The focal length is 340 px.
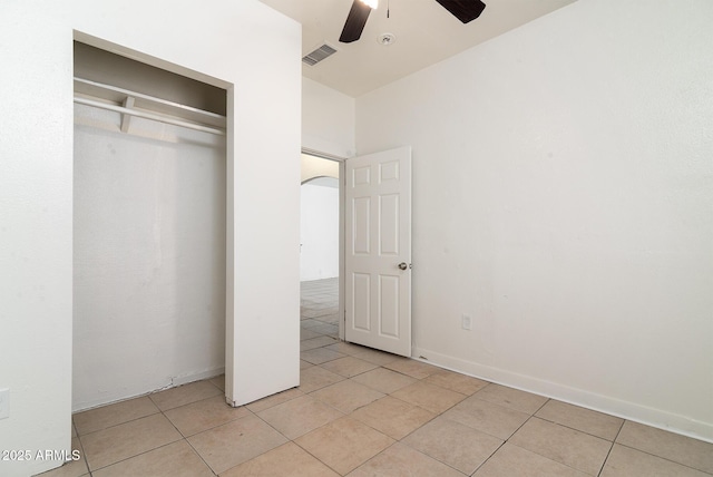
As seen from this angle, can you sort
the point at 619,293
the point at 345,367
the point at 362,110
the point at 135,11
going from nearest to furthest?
the point at 135,11
the point at 619,293
the point at 345,367
the point at 362,110

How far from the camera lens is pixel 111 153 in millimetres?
2438

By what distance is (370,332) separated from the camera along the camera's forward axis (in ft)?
12.3

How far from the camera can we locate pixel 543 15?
2.65 metres

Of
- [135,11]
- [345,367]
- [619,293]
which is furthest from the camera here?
[345,367]

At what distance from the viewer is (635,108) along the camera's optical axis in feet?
7.51

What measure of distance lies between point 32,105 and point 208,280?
65.0 inches

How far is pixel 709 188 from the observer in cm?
204

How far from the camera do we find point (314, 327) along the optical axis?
15.5 feet

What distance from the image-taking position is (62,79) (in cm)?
176

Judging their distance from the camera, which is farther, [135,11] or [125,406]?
[125,406]

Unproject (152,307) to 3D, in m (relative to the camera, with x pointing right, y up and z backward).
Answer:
(-1.57, -0.53, -2.63)

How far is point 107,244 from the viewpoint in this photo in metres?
2.42

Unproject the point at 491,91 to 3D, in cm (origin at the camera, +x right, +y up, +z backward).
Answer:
(117, 127, -296)

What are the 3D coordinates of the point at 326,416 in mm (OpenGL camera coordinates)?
(-198, -1190, -2297)

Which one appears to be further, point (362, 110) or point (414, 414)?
point (362, 110)

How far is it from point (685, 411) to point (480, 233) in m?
1.71

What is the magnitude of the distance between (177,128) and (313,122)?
54.8 inches

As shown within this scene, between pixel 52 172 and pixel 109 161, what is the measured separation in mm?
737

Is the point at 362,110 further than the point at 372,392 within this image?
Yes

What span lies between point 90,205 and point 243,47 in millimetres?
1530

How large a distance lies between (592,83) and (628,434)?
7.68 ft

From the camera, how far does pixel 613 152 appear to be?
237 cm
